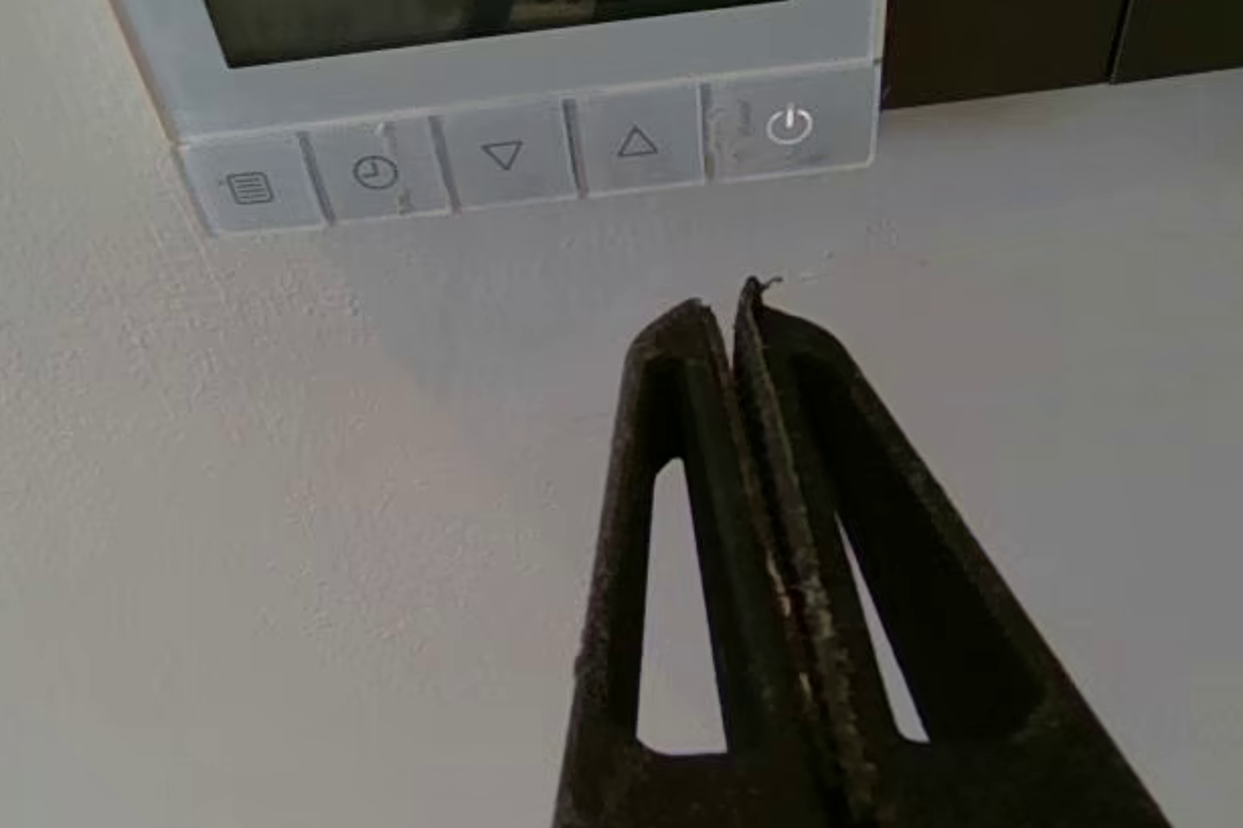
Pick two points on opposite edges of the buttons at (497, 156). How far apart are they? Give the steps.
True size ≈ 1.5 cm
Endpoints: (445, 163), (570, 148)
Size in the image = √((570 − 445)² + (163 − 148)²) = 126 px
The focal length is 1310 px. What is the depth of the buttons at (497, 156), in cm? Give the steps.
Depth = focal length × true size / size in the image = 1310 × 1.5 / 126 = 15.6 cm
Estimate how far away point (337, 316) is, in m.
0.202
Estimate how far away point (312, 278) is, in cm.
19.7
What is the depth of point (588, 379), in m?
0.214
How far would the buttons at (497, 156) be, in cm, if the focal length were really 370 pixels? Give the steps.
Depth = focal length × true size / size in the image = 370 × 1.5 / 126 = 4.4 cm
